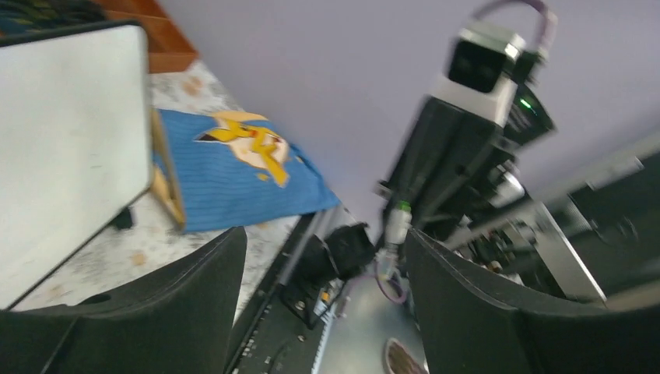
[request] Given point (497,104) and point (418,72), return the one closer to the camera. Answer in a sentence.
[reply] The nearer one is point (497,104).
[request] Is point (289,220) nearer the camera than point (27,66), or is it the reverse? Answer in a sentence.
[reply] The closer one is point (27,66).
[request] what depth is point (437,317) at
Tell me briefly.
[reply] Roughly 10.4 centimetres.
